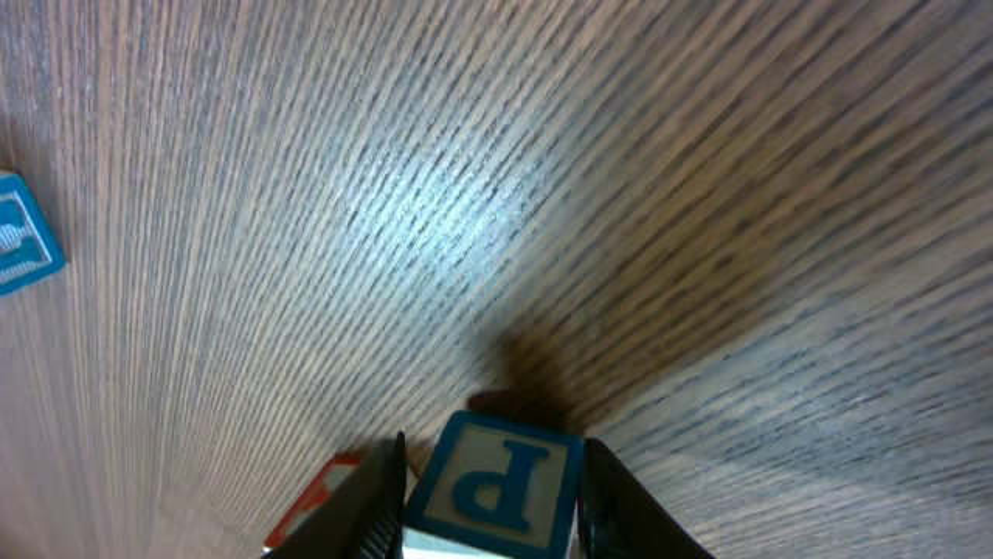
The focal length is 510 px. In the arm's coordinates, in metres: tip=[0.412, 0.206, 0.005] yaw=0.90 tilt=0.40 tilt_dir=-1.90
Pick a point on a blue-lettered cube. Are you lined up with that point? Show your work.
Blue-lettered cube: at (498, 488)
Spot straight below the gripper: (490, 462)
Gap right in the picture ≈ 0.002 m
Gap up in the picture ≈ -0.002 m
Picture right, in the arm's axes = (cos(yaw), sin(yaw)) = (cos(0.90), sin(0.90)) = (0.622, 0.783)
Picture up, in the arm's axes = (-sin(yaw), cos(yaw)) = (-0.783, 0.622)
Move = gap right × picture right + gap up × picture up = 0.002 × (0.622, 0.783) + (-0.002) × (-0.783, 0.622) = (0.003, 0.000) m
Target = tip + move = (0.412, 0.206) + (0.003, 0.000) = (0.415, 0.206) m
Distance to move = √(0.003² + 0.000²) = 0.003 m
Lined up (within 0.02 m)? 0.003 < 0.02, so yes
